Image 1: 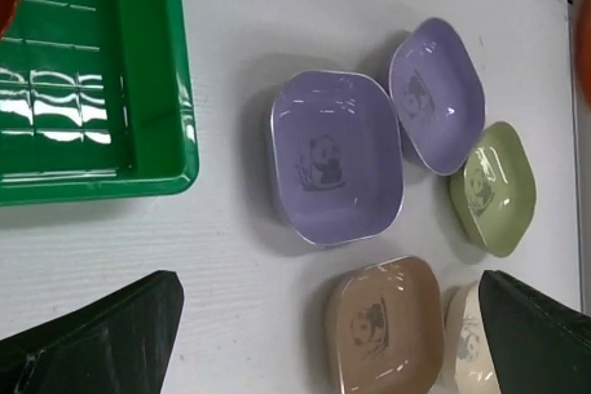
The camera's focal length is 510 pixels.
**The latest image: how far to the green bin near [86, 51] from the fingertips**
26.6 cm

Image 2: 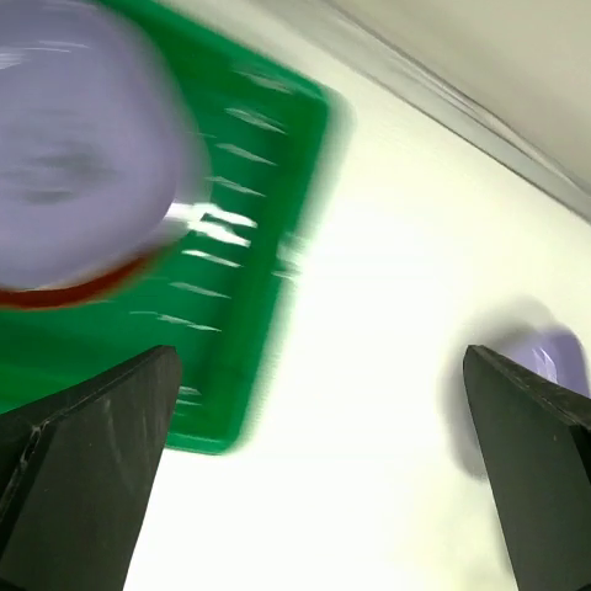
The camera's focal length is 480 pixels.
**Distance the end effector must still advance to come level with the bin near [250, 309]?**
12.2 cm

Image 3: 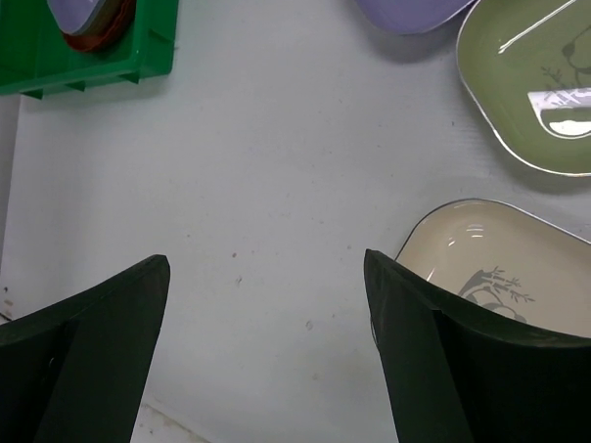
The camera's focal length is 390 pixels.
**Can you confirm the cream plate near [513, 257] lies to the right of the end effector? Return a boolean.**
true

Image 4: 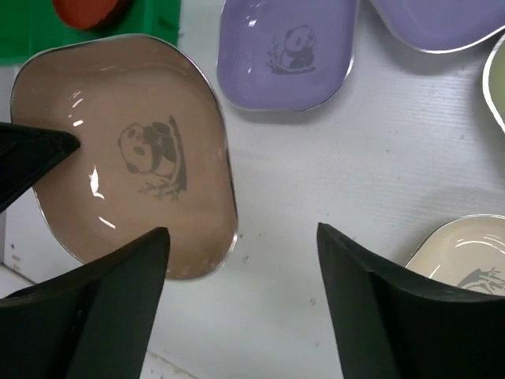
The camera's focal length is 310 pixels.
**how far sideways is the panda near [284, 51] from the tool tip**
3.9 cm to the right

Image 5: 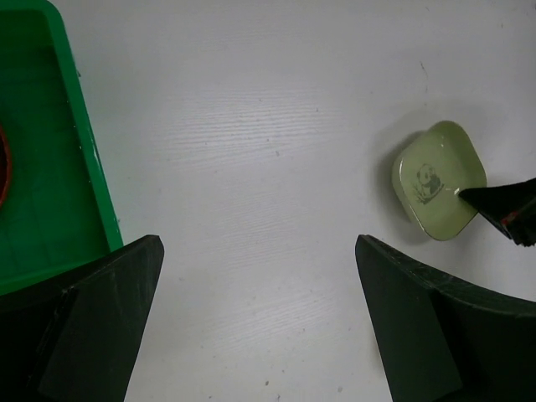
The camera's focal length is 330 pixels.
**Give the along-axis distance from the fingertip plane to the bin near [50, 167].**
14.8 cm

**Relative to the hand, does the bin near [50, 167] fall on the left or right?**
left

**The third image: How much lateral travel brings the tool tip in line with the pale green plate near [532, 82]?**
18.4 cm to the right

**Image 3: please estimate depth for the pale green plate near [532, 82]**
26.8 cm

